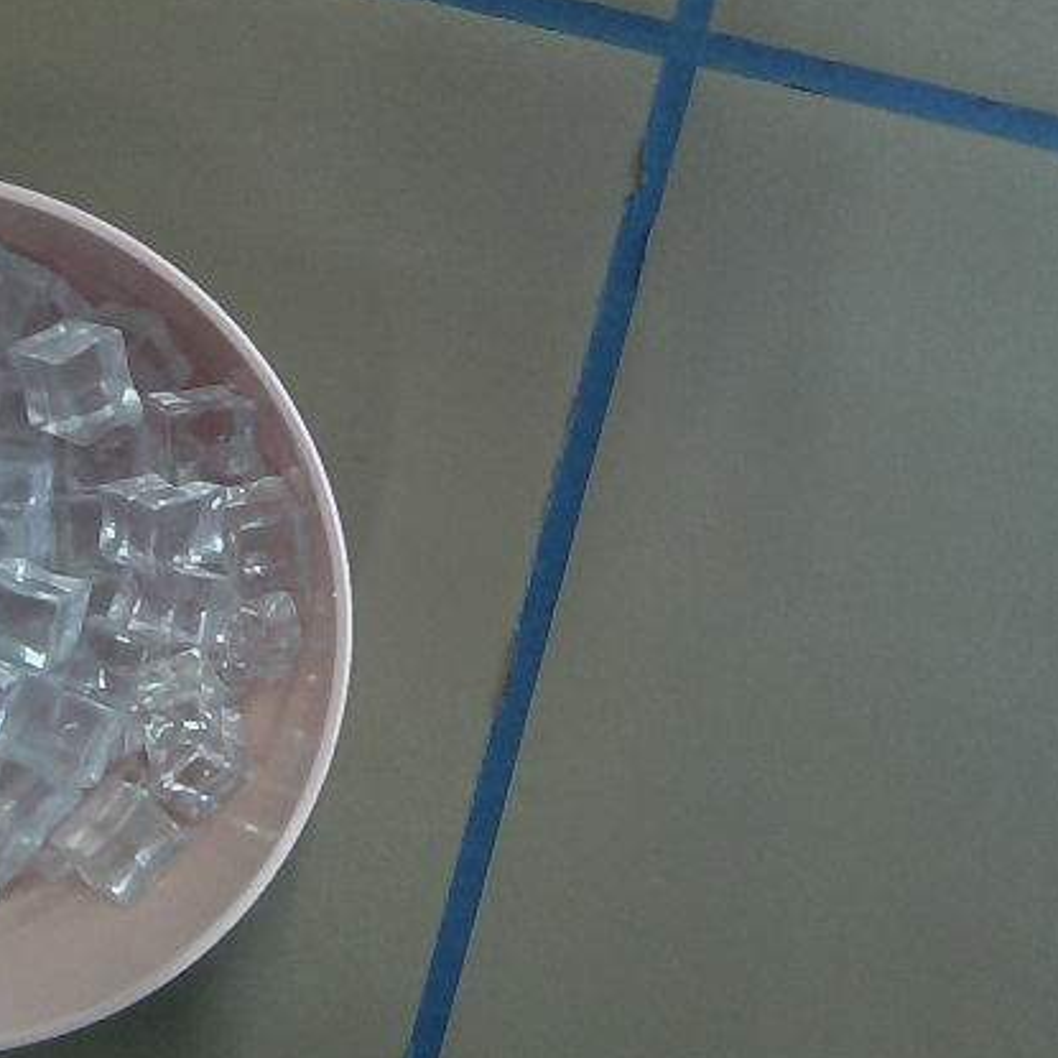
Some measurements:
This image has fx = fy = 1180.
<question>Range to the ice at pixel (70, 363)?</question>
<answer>Looks like 27.8 cm.</answer>
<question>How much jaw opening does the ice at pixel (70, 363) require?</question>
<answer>2.6 cm or so.</answer>
